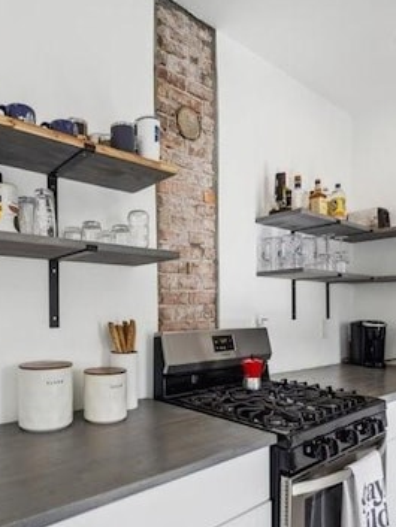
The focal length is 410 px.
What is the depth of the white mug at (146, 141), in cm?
149.0
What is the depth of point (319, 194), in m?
2.434
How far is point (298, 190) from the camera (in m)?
2.287
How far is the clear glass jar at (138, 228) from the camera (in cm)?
161.6
